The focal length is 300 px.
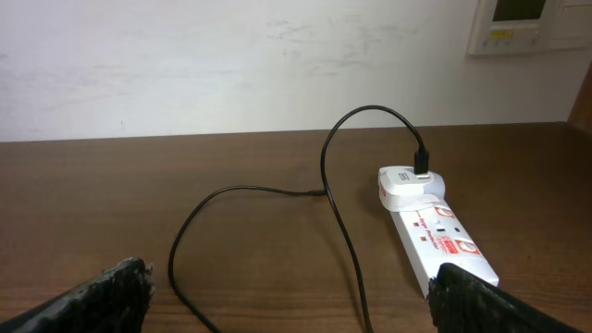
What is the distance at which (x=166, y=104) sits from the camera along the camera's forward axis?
603mm

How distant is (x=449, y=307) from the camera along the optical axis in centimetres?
8.6

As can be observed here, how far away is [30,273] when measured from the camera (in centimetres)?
32.2

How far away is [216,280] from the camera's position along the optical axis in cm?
30.4

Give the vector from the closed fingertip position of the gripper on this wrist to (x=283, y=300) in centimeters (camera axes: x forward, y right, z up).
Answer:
(18.7, -0.9, -9.2)

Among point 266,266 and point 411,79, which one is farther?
point 411,79

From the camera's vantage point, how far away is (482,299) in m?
0.072

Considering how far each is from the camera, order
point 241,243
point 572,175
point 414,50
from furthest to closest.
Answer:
point 414,50
point 572,175
point 241,243

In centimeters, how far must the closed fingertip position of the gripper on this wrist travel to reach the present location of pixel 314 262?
23.8

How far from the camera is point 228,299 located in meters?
0.285

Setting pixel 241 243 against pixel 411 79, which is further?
pixel 411 79

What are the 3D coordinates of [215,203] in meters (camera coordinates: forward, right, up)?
(0.419, -0.109, -0.053)

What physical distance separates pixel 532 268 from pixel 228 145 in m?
0.483

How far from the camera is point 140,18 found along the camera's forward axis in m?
0.527

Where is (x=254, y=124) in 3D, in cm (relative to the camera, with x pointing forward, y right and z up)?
(62.6, -8.0, 8.6)

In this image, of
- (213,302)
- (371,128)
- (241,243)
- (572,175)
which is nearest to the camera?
(213,302)

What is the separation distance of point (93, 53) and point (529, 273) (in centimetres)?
73.2

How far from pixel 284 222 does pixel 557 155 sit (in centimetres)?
47.3

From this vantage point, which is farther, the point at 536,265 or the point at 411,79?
the point at 411,79

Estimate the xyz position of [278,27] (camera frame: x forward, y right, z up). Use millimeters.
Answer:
(535, -26, 247)

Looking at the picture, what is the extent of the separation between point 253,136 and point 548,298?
0.499 meters

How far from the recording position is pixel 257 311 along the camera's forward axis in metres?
0.272

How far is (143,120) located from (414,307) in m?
0.590

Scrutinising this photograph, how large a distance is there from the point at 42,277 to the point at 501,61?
2.522 feet

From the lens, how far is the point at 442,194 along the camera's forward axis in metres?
0.344

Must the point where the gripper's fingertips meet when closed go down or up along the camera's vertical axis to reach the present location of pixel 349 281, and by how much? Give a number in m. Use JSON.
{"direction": "down", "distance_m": 0.080}

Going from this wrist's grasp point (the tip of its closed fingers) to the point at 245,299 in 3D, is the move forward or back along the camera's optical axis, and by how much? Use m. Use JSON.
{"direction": "forward", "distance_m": 0.190}
